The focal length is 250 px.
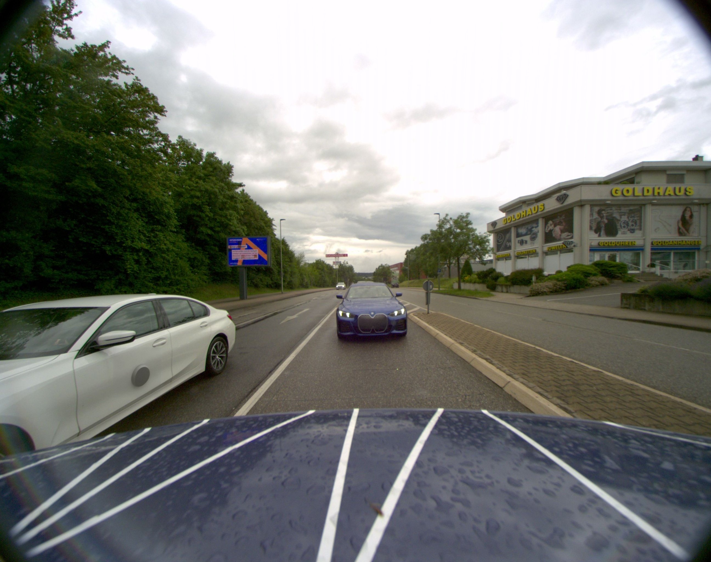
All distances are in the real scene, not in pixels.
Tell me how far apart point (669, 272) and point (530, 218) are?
13364 millimetres

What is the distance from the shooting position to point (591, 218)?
83.5ft

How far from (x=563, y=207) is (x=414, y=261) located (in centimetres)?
5088

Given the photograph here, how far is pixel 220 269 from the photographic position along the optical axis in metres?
26.9

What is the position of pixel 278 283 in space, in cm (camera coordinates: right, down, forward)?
(-1368, -10, 4369)

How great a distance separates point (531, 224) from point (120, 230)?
4107 centimetres

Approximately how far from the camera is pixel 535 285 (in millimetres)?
20082

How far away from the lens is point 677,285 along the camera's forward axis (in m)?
9.58

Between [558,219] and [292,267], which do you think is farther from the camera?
[292,267]

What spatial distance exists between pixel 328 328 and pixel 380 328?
11.2ft

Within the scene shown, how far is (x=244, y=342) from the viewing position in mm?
7190

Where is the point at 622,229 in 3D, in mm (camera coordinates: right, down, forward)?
(27114, -5532, 25514)

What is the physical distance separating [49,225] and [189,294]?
10535mm

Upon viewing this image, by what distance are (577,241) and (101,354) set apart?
114 feet

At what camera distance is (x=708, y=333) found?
7.13 metres

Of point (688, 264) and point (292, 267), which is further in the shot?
point (292, 267)

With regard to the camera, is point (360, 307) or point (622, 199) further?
point (622, 199)

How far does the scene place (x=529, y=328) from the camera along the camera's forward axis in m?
8.11

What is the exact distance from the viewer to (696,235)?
25.7 meters

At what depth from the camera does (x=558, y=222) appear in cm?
2860

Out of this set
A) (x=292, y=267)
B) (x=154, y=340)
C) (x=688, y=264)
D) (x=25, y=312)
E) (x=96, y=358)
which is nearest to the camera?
(x=96, y=358)

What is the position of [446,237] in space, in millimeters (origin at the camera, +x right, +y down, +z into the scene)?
(9708, -5018, 27090)

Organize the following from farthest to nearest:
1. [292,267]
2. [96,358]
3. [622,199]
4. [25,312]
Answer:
1. [292,267]
2. [622,199]
3. [25,312]
4. [96,358]
